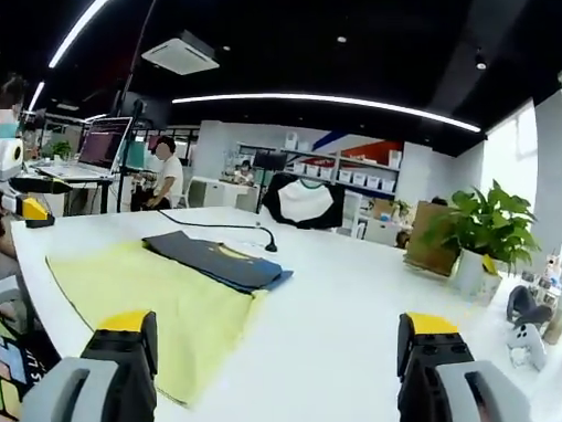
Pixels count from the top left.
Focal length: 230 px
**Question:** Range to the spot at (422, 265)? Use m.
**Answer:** Roughly 0.77 m from the viewpoint.

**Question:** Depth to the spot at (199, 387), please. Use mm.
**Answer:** 167 mm from the camera.

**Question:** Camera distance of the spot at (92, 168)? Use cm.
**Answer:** Around 74 cm.

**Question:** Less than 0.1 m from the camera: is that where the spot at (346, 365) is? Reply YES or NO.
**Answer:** NO

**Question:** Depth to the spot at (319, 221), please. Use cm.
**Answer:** Estimated at 124 cm.

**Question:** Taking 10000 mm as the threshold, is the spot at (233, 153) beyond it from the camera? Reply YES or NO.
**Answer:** NO

